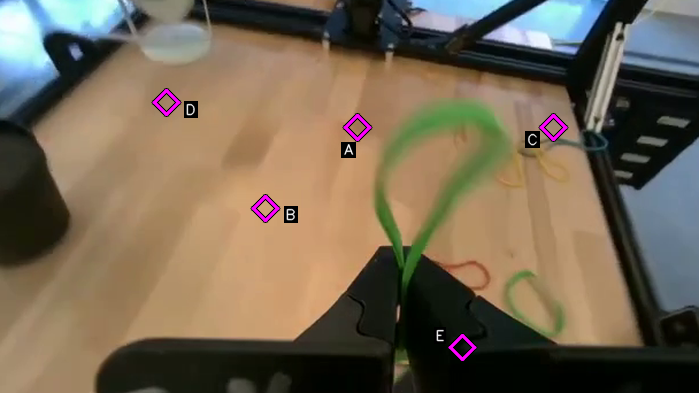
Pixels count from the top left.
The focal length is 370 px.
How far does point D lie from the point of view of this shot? 51.0 cm
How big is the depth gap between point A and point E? 45.3 cm
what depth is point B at 41.6 cm
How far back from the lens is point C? 54.6 cm
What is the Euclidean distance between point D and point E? 54.9 cm
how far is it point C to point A 29.4 cm
